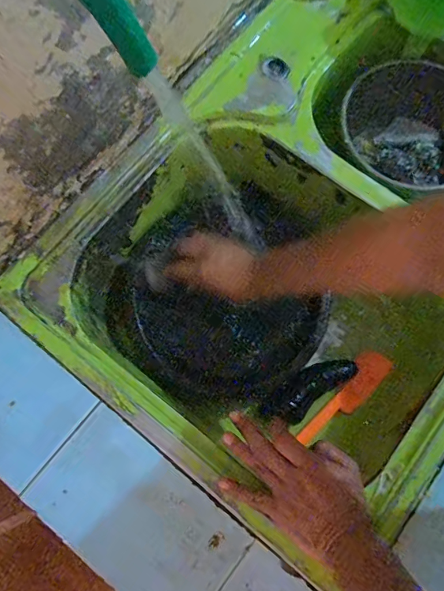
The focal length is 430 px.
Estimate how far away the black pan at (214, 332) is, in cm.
56.8
